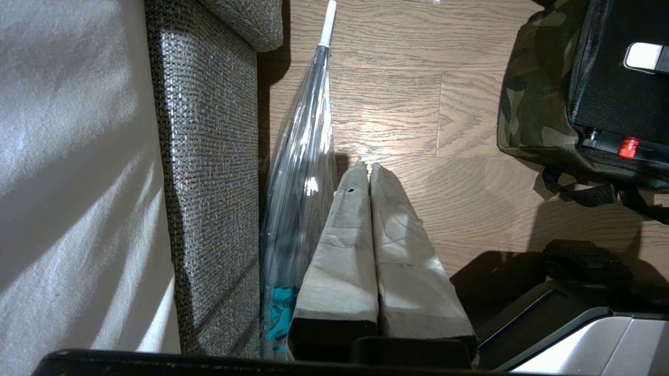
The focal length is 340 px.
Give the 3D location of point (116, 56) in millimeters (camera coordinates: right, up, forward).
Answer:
(-115, 69, 178)

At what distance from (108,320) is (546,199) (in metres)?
0.601

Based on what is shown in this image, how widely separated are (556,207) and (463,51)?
29.3 cm

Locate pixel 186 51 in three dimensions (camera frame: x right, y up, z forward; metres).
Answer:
(-0.106, 0.097, 0.241)

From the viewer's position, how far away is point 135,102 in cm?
19.6

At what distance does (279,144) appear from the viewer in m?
0.545

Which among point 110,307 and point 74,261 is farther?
point 110,307

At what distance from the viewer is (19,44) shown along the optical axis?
126 millimetres

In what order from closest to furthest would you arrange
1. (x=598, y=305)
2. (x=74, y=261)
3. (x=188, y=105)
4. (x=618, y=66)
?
1. (x=74, y=261)
2. (x=188, y=105)
3. (x=598, y=305)
4. (x=618, y=66)

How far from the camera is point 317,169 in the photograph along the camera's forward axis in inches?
20.44

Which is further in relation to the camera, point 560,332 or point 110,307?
point 560,332

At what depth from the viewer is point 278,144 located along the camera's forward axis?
21.51 inches

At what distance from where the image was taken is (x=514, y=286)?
577 mm

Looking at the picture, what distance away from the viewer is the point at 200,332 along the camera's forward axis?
27.4 cm

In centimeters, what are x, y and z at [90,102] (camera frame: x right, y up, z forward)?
(-11.5, 4.0, 15.9)

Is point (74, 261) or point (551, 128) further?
point (551, 128)

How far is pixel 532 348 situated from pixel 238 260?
30.6 cm

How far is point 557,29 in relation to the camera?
429 mm

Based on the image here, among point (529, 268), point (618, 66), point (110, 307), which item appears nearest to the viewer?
point (110, 307)

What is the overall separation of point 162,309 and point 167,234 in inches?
1.94

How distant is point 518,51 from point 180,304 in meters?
0.547

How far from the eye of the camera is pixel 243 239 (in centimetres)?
37.9

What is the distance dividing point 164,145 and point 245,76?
6.57 inches
